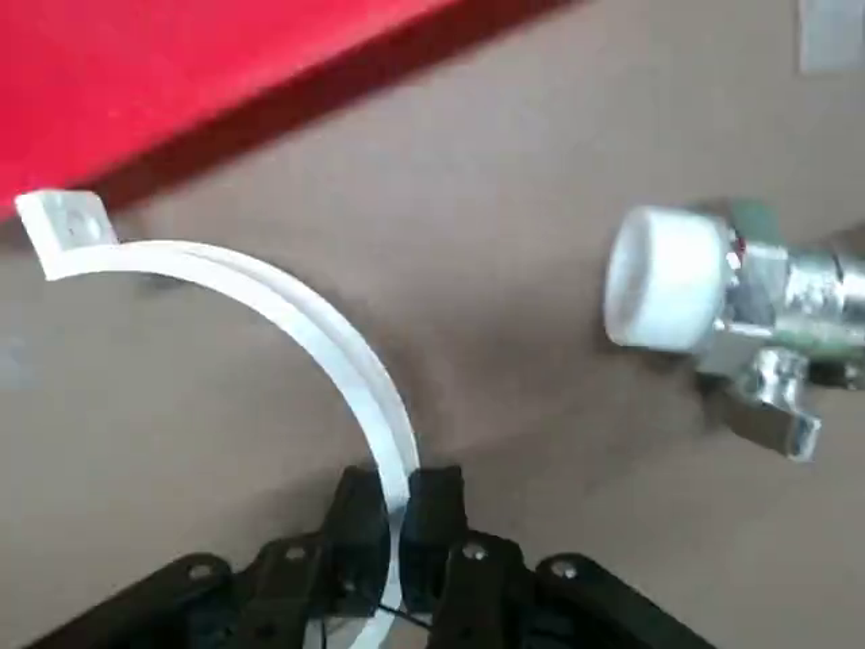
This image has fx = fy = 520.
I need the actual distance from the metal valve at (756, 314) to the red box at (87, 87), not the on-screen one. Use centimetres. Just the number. 22.2
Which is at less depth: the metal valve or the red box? metal valve
